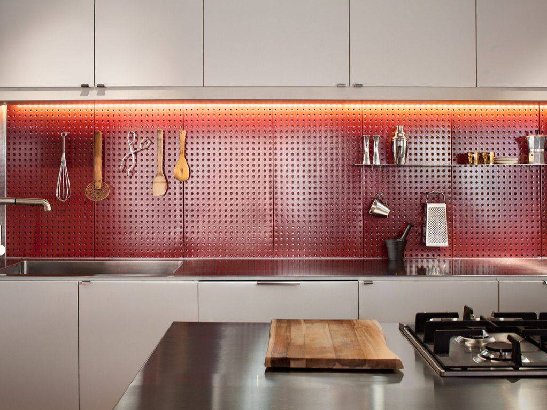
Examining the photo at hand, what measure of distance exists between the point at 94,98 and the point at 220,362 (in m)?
2.03

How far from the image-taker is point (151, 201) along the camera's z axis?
3.09 metres

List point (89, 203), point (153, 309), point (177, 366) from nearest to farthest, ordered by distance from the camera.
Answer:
point (177, 366) < point (153, 309) < point (89, 203)

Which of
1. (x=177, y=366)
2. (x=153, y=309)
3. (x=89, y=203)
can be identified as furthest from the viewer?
(x=89, y=203)

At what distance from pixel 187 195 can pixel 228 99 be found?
0.67 m

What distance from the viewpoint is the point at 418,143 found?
314 cm

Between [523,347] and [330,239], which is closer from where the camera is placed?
[523,347]

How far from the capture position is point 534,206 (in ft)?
10.4

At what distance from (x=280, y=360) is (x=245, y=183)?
207cm

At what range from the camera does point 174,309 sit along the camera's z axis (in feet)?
8.05

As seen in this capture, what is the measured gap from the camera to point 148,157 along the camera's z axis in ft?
10.1

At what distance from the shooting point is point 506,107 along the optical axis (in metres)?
3.14

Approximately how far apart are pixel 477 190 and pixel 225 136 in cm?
154

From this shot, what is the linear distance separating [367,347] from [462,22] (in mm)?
2217

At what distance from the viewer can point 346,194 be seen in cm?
313

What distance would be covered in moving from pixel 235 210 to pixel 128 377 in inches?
43.8

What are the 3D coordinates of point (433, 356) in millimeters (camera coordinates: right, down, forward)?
(350, 333, 1152)

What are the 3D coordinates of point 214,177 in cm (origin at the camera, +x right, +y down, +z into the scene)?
(-36, -17, 310)

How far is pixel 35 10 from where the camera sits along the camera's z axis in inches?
108

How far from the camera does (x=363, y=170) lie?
3.14m

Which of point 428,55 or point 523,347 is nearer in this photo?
point 523,347

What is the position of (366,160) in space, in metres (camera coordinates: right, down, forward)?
(0.54, -0.26, 3.05)
